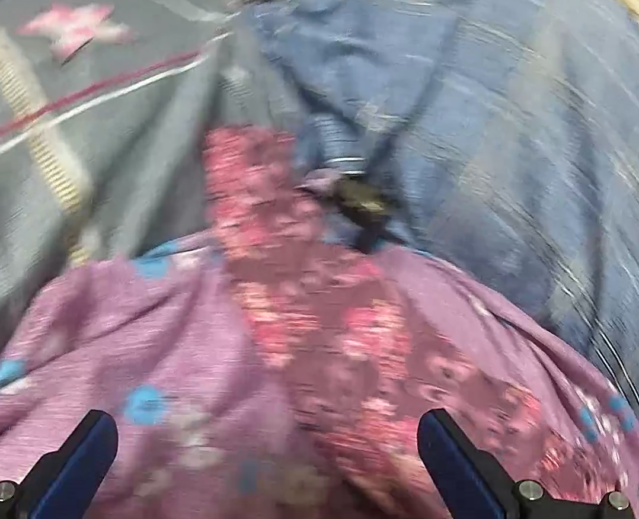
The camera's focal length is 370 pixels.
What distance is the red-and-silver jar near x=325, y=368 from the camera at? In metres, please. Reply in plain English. I can't answer that: there isn't a red-and-silver jar in the photo.
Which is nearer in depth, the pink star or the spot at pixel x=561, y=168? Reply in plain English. Between the pink star and the spot at pixel x=561, y=168, the lens is nearest to the pink star.
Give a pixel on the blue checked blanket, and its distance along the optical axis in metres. x=534, y=157, 0.310 meters
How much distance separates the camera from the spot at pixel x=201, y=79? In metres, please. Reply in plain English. The distance between the lens and the spot at pixel x=201, y=79 is 0.231 meters.
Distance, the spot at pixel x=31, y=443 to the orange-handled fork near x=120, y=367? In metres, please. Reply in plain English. I don't see any orange-handled fork in this image.
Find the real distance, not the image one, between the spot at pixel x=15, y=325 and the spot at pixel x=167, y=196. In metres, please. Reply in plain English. The 3D distance between the spot at pixel x=15, y=325 and the spot at pixel x=167, y=196 comes to 0.110 meters.
